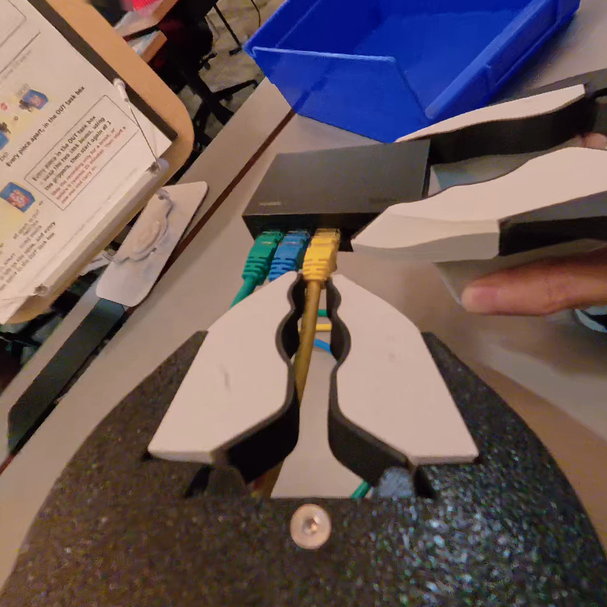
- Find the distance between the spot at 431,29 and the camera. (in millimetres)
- approximately 392 mm
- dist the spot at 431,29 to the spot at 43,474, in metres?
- approximately 0.716 m
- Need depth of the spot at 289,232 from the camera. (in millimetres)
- approximately 156 mm
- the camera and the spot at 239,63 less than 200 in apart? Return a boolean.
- true
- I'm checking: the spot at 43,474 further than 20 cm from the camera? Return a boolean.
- true
